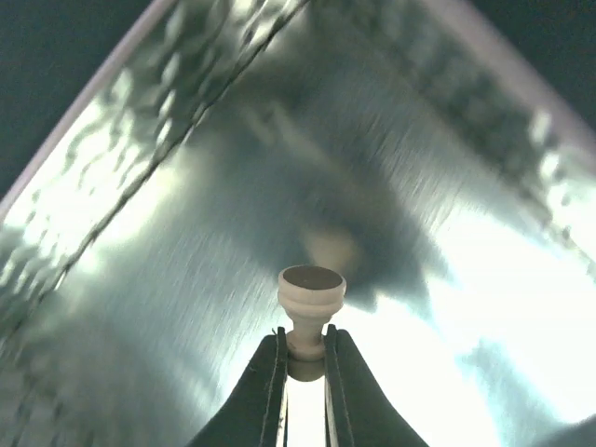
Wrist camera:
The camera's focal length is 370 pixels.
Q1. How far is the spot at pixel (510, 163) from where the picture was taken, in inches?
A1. I'd estimate 4.0 in.

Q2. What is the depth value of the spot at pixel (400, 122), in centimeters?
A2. Approximately 10.5 cm.

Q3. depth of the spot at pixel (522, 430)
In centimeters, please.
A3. Looks like 11.1 cm.

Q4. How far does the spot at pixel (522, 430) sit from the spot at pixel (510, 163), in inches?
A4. Roughly 3.2 in in a straight line.

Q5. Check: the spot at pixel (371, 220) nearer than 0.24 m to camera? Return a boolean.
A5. True

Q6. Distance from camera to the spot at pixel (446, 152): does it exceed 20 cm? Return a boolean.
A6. False

